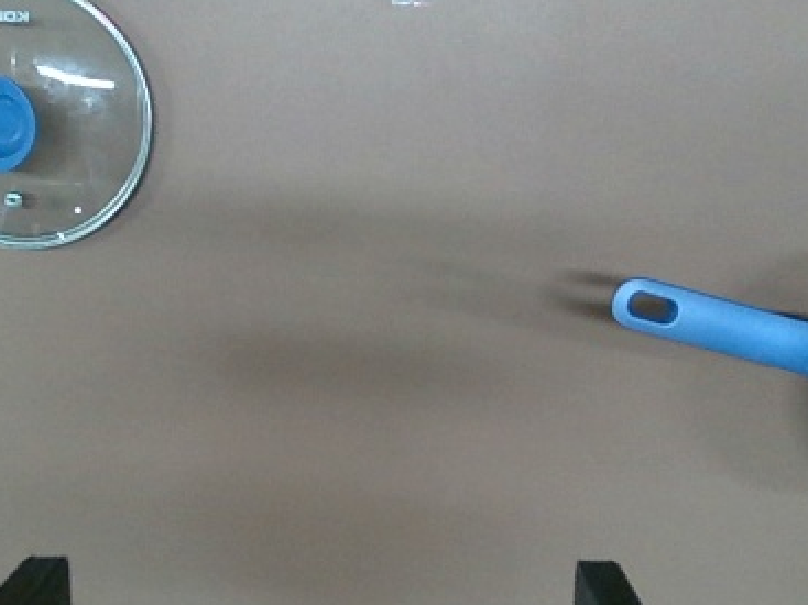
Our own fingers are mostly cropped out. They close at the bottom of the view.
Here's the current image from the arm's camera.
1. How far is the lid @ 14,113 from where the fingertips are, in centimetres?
40.5
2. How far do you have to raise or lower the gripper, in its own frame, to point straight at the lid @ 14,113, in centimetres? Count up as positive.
11.4
